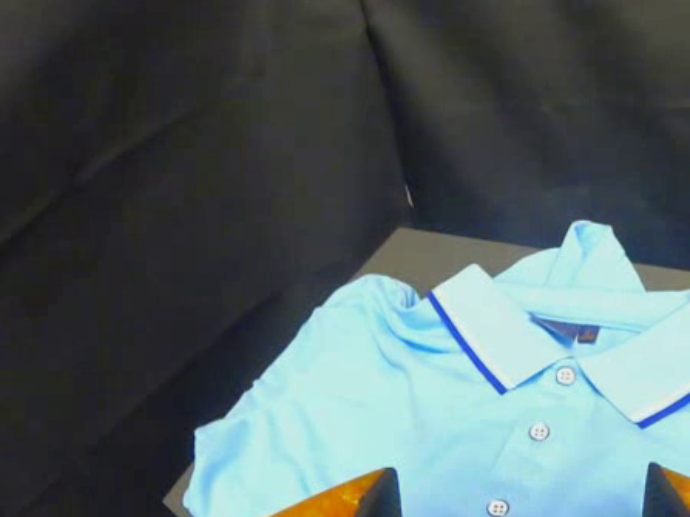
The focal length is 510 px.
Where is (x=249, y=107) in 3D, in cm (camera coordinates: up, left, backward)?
(25.6, 16.0, -73.6)

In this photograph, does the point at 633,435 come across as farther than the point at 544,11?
No

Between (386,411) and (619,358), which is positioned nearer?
(619,358)

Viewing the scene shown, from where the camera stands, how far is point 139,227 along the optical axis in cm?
70.8

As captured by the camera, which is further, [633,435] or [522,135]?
[522,135]

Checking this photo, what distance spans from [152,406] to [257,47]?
65.9cm

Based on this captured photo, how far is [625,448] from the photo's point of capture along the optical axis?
19.6 cm

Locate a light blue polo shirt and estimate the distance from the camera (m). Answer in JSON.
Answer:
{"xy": [533, 459], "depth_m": 0.210}

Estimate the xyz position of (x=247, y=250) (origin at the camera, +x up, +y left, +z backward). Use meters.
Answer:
(0.015, 0.159, -0.809)

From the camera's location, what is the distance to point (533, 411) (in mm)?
235

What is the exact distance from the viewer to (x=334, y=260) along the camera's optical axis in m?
0.89

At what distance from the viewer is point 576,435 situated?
0.694ft

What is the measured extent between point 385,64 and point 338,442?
28.41 inches

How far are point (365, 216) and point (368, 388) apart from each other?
61.5cm

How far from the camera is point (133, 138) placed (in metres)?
0.66

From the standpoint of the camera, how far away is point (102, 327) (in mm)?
707

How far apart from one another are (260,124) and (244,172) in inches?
3.35

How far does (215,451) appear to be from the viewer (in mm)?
285
